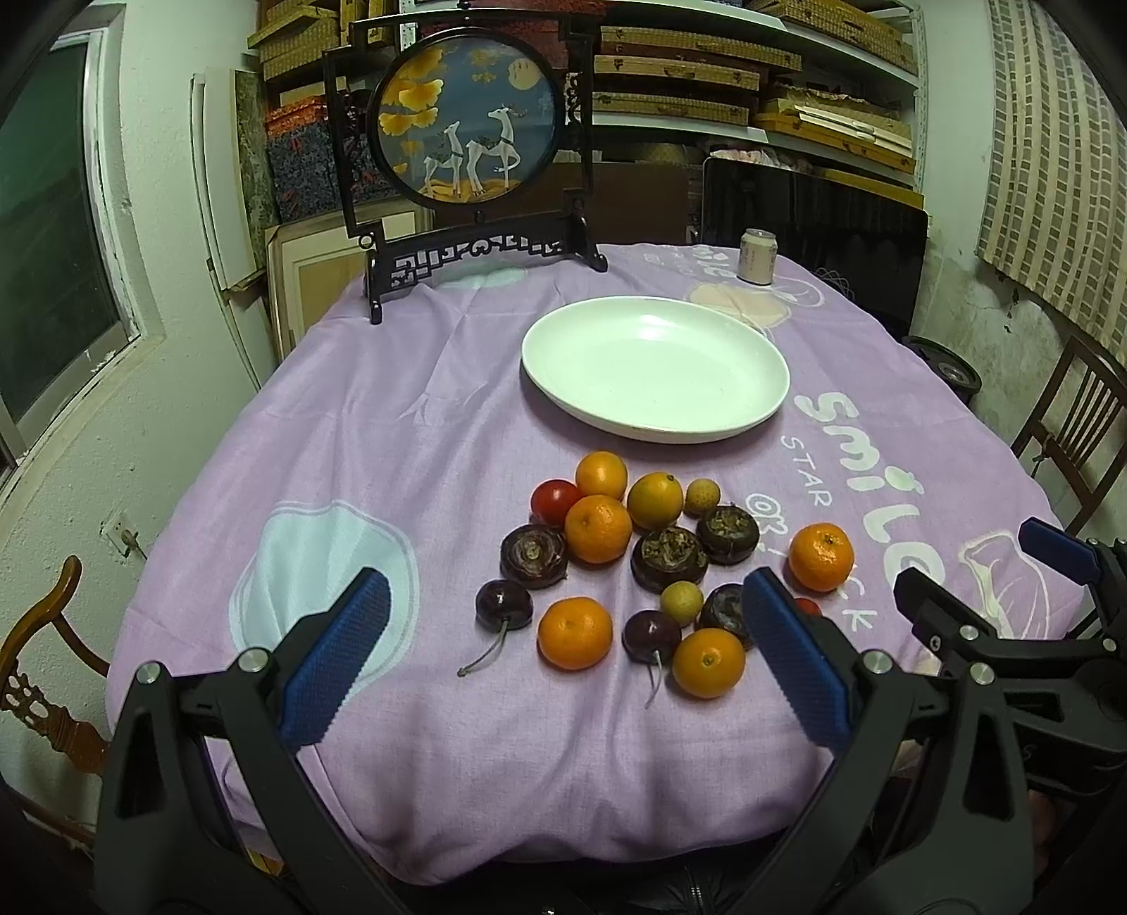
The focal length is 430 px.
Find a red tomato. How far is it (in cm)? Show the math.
Location: (555, 502)
Opposite edges: (539, 523), (566, 480)
Size in pixels = sqrt((566 - 539)^2 + (523 - 480)^2) = 51 px
Real size ≈ 3.2 cm
Depth = focal length * real size / size in pixels = 430 * 3.2 / 51 = 27.0 cm
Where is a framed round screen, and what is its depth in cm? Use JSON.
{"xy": [465, 127], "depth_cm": 49.5}
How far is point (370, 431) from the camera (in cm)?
35.8
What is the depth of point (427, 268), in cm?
62.3
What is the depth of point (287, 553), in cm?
24.8
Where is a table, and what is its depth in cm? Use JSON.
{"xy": [367, 437], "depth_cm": 35.2}
